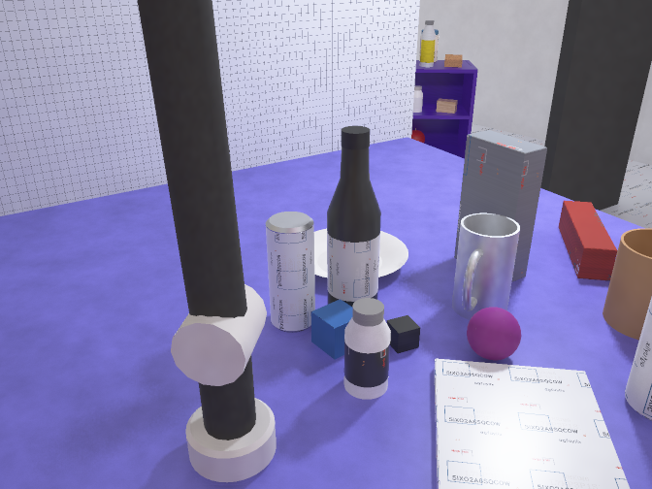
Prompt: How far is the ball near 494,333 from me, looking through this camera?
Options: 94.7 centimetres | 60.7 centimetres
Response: 60.7 centimetres

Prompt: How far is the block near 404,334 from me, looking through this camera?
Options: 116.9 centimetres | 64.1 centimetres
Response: 64.1 centimetres

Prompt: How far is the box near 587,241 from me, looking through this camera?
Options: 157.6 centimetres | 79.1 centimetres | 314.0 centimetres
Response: 79.1 centimetres

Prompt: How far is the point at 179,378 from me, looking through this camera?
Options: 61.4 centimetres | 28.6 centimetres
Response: 61.4 centimetres

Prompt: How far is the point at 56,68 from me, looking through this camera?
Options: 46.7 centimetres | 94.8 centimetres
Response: 94.8 centimetres

